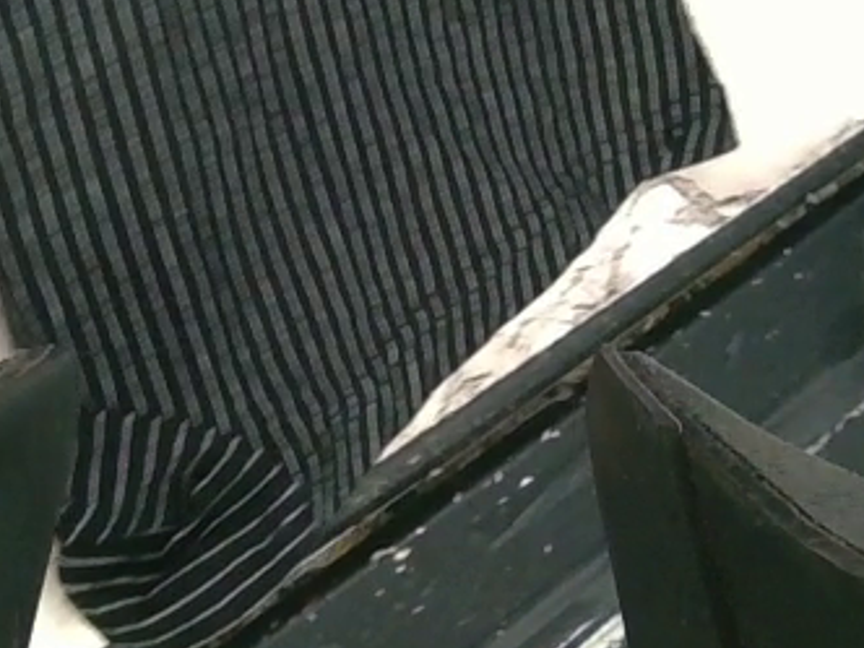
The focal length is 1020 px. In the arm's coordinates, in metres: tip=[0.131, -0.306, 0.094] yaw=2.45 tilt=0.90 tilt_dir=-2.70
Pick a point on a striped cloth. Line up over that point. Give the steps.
Striped cloth: at (310, 45)
Going straight down, the gripper lands at: (175, 311)
Error right in the image ≈ 0.033 m
Error up in the image ≈ 0.057 m
Image right, in the arm's axes = (cos(yaw), sin(yaw)) = (cos(2.45), sin(2.45)) = (-0.770, 0.638)
Image up, in the arm's axes = (-sin(yaw), cos(yaw)) = (-0.638, -0.770)
Move = error right * image right + error up * image up = 0.033 * (-0.770, 0.638) + 0.057 * (-0.638, -0.770) = (-0.062, -0.023) m
Target = tip + move = (0.131, -0.306) + (-0.062, -0.023) = (0.069, -0.329) m
Distance to move = sqrt((-0.062)^2 + (-0.023)^2) = 0.066 m
Already lined up (within 0.02 m)? 0.066 >= 0.02, so no
